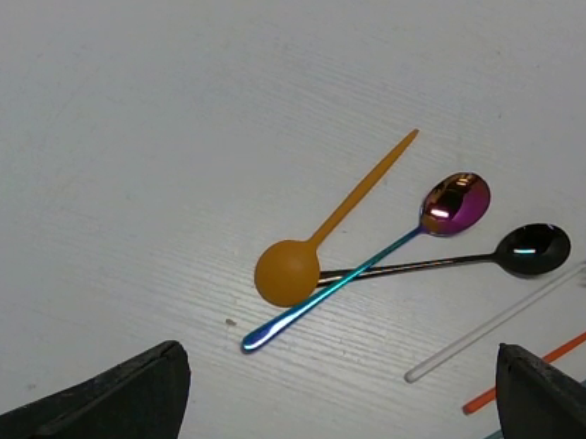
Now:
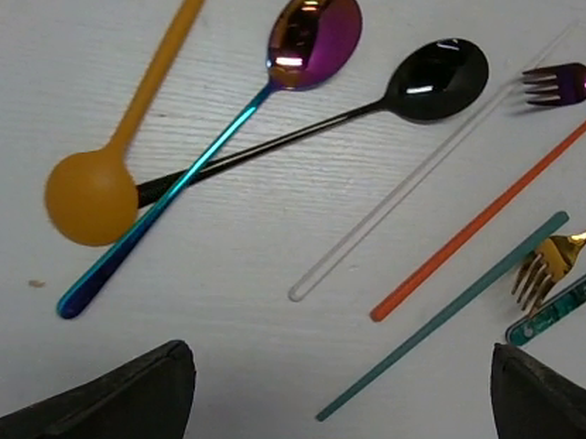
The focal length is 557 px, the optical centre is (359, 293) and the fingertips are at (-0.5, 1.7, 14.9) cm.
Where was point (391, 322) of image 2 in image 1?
[478, 417]
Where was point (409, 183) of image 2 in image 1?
[504, 315]
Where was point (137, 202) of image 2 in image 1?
[316, 283]
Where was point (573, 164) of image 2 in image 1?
out of view
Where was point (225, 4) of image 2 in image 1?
[399, 175]
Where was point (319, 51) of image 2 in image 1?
[463, 210]
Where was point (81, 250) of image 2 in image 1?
[268, 306]
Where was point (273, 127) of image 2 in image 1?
[417, 256]
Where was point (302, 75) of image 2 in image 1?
[447, 224]
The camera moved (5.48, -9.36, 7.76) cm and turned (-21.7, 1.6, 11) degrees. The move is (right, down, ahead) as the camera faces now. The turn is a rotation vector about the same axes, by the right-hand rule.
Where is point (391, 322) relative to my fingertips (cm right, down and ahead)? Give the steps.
Same point in image 1: (478, 417)
Lens distortion: small
Corrected for the turn = (478, 417) rotated by (21.7, -1.6, -11) degrees = (462, 181)
Shift in y = 181 − 322 = -141 px
Pixels from centre = 181 − 293 = -112 px
Depth = (focal length × move down − pixels from centre × move ahead) / shift = (557 × (-9.36) − (-112) × 7.76) / (-141) = (-5213.52 − (-869.12)) / (-141) = -4344.4 / (-141) = 30.8 cm
Right of the camera = (x − centre x) × depth / focal length = (391 − 359) × 30.8 / 557 = 1.8 cm
Down from the camera = (y − centre y) × depth / focal length = (322 − 293) × 30.8 / 557 = 1.6 cm
From the fingertips = (right, down, depth) − fingertips = (1.8, 1.6, 30.8) − (-0.5, 1.7, 14.9) = (2.3, -0.1, 15.9) cm
Between the fingers? no
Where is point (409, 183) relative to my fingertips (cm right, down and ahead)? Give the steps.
Same point in image 1: (504, 315)
Lens distortion: small
Corrected for the turn = (504, 315) rotated by (21.7, -1.6, -11) degrees = (477, 69)
Shift in y = 69 − 183 = -114 px
Pixels from centre = 69 − 293 = -224 px
Depth = (focal length × move down − pixels from centre × move ahead) / shift = (557 × (-9.36) − (-224) × 7.76) / (-114) = (-5213.52 − (-1738.24)) / (-114) = -3475.28 / (-114) = 30.5 cm
Right of the camera = (x − centre x) × depth / focal length = (409 − 359) × 30.5 / 557 = 2.7 cm
Down from the camera = (y − centre y) × depth / focal length = (183 − 293) × 30.5 / 557 = -6.0 cm
From the fingertips = (right, down, depth) − fingertips = (2.7, -6.0, 30.5) − (-0.5, 1.7, 14.9) = (3.2, -7.7, 15.6) cm
Between the fingers? no
